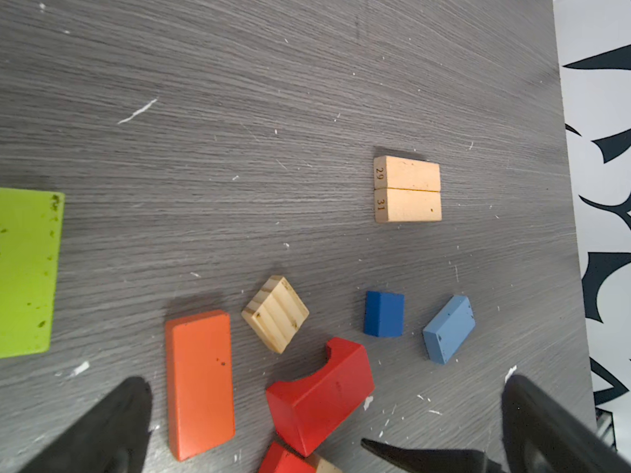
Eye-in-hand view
Q1. to point at the orange block at column 202, row 420 how must the gripper move in left right and up down
Use a full sentence.
A1. Aligning the claw with the orange block at column 202, row 420 in the gripper frame takes 57 millimeters to the left and 87 millimeters down.

Q2. The dark blue cube at column 386, row 306, relative to the gripper: left side or right side? Use a full sentence.
A2. Relative to the gripper, the dark blue cube at column 386, row 306 is on the right.

Q3. The distance from the gripper fingertips to the red arch block at column 314, row 403 is what? Use a full sentence.
A3. The red arch block at column 314, row 403 sits 128 millimeters from the gripper's fingertips.

Q4. How far away is the lime green block at column 0, row 324 from the hand's fingertips? Use a full sentence.
A4. The lime green block at column 0, row 324 is located 128 millimeters from the end effector's fingertips.

